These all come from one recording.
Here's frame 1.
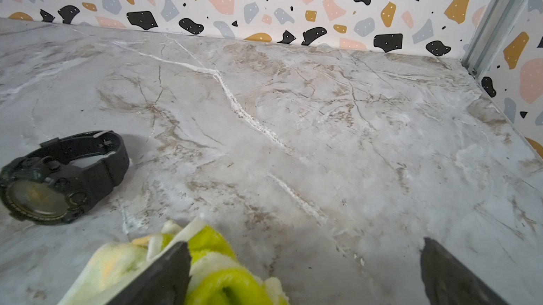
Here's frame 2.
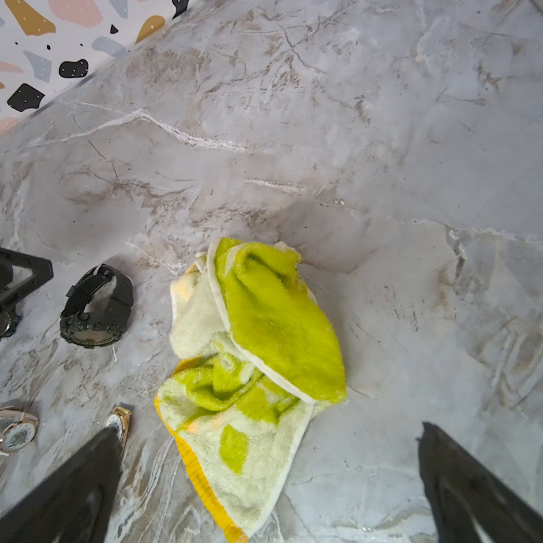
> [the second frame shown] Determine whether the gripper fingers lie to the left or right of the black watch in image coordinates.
right
